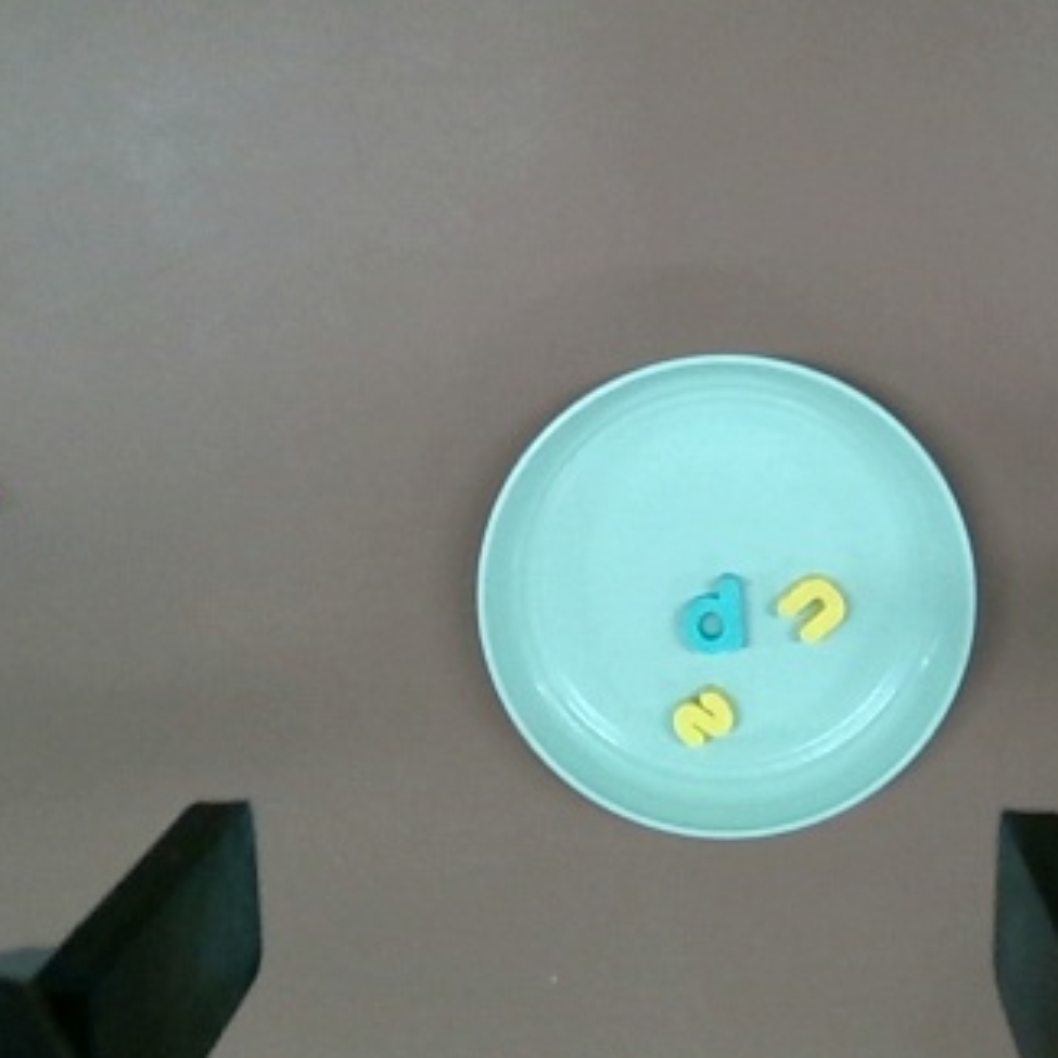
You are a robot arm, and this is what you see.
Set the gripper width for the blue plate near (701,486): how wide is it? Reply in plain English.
Looks like 0.197 m.
